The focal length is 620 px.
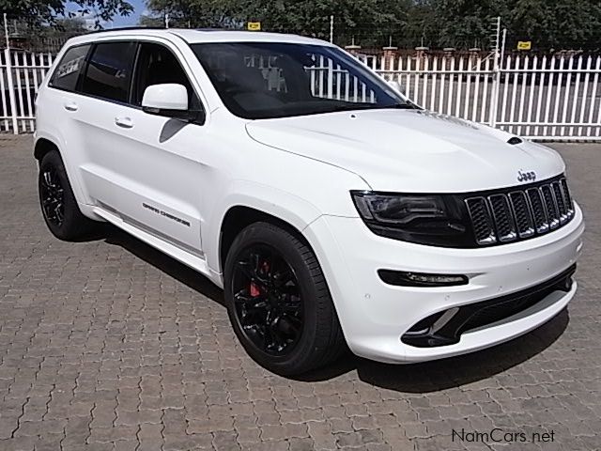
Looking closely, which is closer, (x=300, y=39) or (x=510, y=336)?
(x=510, y=336)

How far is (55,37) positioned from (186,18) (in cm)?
2207

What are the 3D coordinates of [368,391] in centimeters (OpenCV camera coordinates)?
(37, 91, 340)

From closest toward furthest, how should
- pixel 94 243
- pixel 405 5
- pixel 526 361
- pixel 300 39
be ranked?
pixel 526 361 < pixel 300 39 < pixel 94 243 < pixel 405 5

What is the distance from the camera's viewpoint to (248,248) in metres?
3.50

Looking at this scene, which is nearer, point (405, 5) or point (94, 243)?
point (94, 243)

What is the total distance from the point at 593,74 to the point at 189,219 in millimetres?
11001

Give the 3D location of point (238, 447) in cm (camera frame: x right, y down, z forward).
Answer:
(-29, 104, 292)

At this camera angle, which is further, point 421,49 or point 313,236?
point 421,49

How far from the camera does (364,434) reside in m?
3.03

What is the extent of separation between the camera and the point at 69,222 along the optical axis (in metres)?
5.69

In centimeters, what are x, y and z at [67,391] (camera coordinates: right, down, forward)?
(-126, 90, 337)

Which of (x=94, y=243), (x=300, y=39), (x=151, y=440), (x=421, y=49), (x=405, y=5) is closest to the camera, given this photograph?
(x=151, y=440)

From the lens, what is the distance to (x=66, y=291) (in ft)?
15.5

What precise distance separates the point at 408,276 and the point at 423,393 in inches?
33.1

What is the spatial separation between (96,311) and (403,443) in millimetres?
2435

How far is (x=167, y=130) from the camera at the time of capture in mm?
4055

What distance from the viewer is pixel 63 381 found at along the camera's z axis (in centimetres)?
347

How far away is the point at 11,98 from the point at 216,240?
10.6 metres

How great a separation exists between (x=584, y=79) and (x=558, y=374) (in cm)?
1051

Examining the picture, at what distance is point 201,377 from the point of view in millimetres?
3529

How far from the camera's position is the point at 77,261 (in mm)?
5379

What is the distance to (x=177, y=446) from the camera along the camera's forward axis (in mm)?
2924
